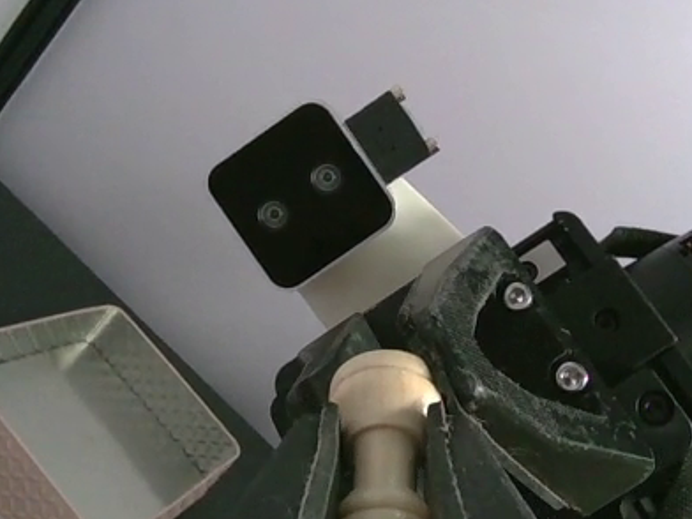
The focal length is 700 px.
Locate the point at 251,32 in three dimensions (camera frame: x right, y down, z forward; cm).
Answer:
(-9.6, -23.1, 69.8)

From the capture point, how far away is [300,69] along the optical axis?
0.69 metres

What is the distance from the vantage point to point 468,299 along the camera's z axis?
0.426ft

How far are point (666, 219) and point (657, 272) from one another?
447 millimetres

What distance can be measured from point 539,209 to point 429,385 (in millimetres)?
592

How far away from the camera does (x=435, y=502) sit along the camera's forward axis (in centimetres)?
7.2

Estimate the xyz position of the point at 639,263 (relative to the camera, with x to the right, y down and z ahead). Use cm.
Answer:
(10.6, 0.2, 24.5)

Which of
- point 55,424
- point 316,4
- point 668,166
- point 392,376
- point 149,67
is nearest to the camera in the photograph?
point 392,376

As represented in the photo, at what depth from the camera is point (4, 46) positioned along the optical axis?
0.74 meters

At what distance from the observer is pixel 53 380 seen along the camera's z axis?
0.56m

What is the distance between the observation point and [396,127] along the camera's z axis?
0.20m

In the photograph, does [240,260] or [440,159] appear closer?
[440,159]

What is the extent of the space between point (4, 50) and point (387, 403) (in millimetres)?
786

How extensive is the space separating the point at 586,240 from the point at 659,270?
0.07m

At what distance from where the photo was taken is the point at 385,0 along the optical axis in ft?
2.17

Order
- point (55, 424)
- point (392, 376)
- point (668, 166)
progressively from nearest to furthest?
point (392, 376) < point (55, 424) < point (668, 166)

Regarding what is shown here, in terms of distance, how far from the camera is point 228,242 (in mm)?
739

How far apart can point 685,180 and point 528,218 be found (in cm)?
14.9

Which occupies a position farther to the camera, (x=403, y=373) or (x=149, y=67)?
(x=149, y=67)

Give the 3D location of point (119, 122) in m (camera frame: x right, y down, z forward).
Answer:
(-0.243, -0.147, 0.747)

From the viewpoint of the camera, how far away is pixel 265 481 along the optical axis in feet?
0.24

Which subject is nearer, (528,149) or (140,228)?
(528,149)

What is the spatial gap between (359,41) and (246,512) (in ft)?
2.14
